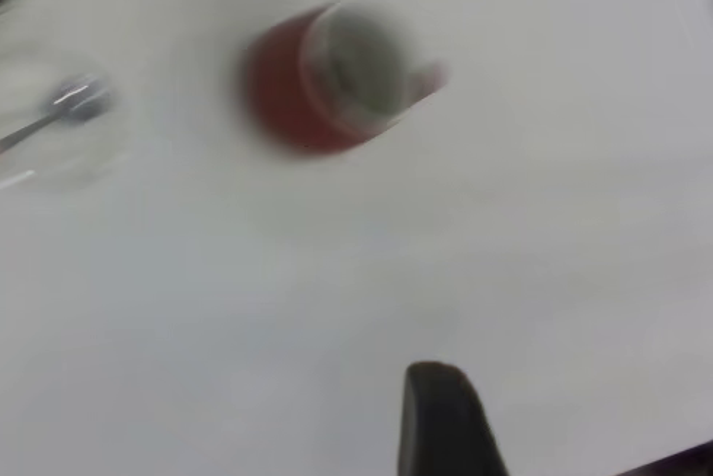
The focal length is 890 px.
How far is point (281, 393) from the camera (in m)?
0.567
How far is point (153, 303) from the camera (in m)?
0.533
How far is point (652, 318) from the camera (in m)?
0.739
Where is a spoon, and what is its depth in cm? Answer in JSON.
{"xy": [77, 102], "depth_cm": 52.3}
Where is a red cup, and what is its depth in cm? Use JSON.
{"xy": [332, 73], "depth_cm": 50.4}
